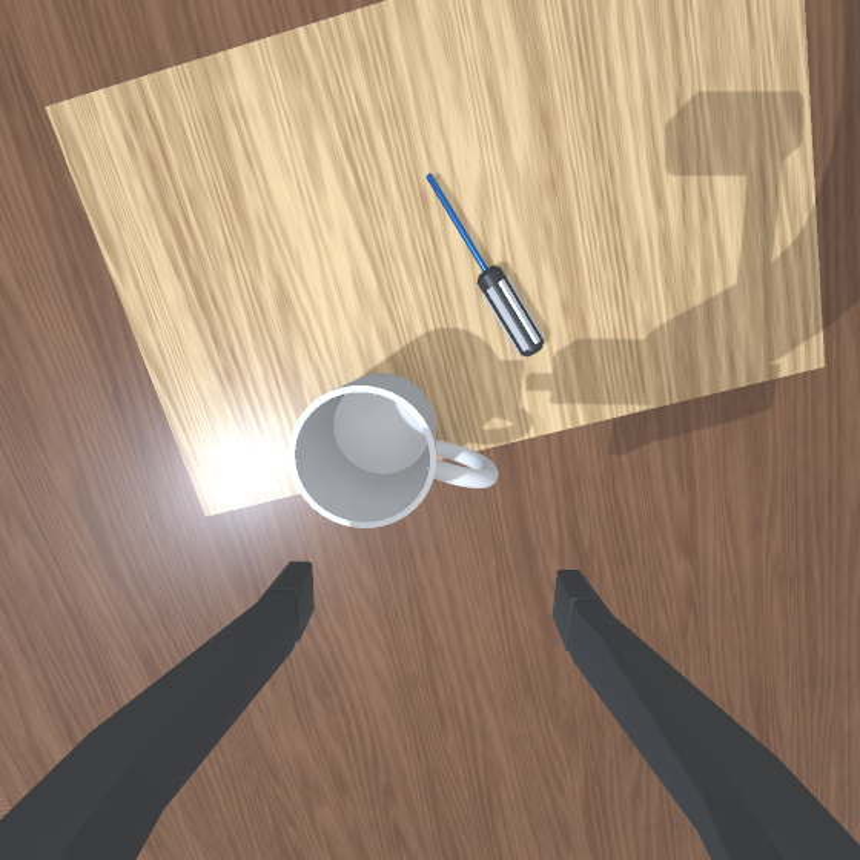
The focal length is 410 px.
| fingertip aim correction toward the screwdriver | 36 mm right; 123 mm up. |
| closest to claw, the point at (702, 344) or the mug | The mug. |
| the point at (619, 289) fingertip range | 206 mm. |
| the point at (2, 510) offset from gripper (L/R) | 301 mm left. |
